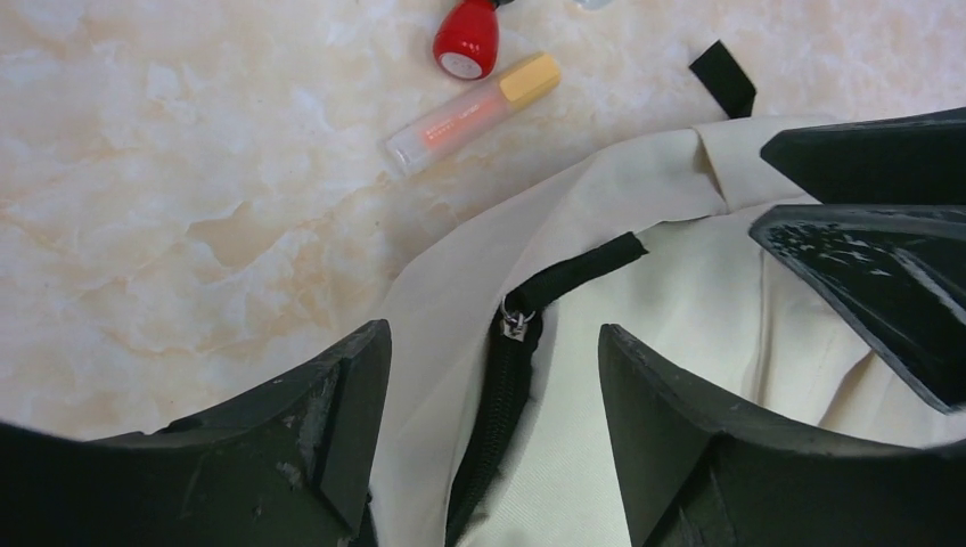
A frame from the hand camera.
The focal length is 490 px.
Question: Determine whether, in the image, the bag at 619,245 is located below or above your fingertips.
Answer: above

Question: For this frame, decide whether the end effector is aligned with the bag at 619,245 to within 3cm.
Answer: no

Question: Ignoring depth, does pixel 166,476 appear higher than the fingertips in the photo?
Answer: no

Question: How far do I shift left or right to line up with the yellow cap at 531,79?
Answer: right by 2.3cm

